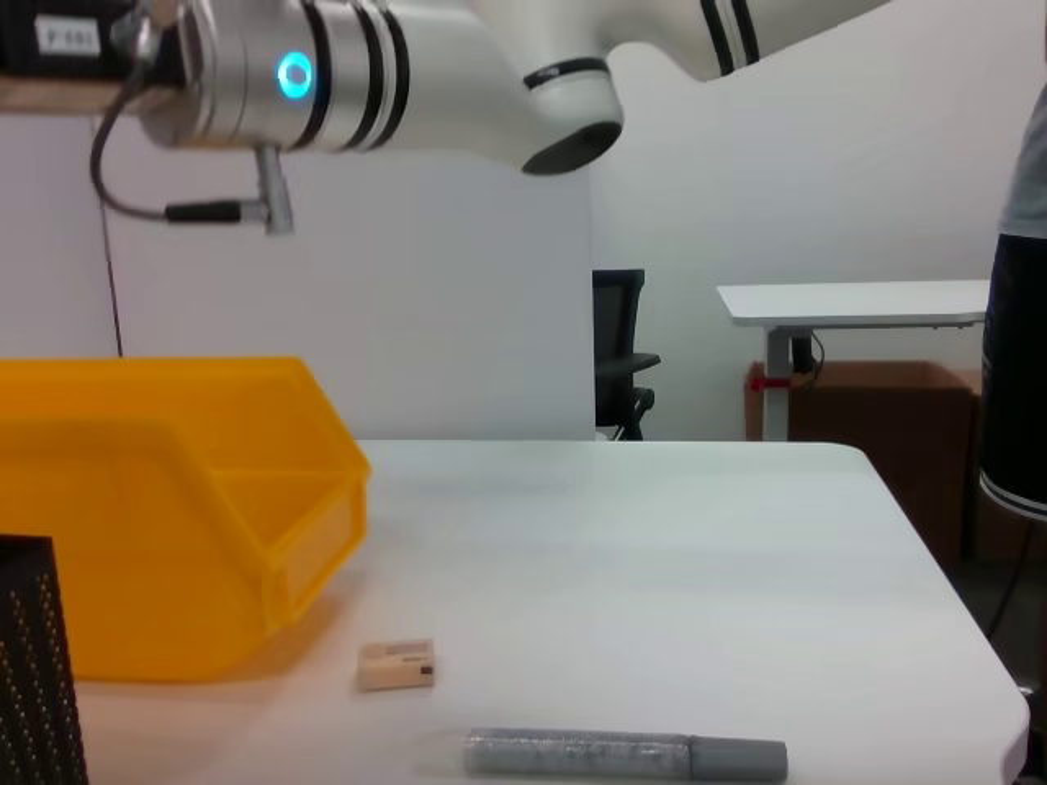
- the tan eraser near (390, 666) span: 0.032 m.
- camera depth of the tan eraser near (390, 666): 0.413 m.
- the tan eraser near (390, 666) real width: 0.018 m.
